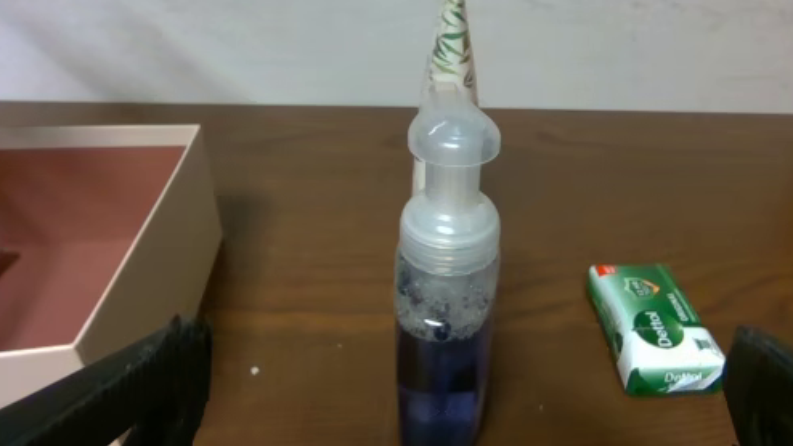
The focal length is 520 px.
[request] need to line the fingers up with the green soap pack seen at 668,355, which way, left or right?
A) right
B) left
[reply] A)
[request] Teleop check — nudging the hand 100 millimetres forward, would it still be short of the green soap pack seen at 668,355?
A) Yes
B) No
[reply] A)
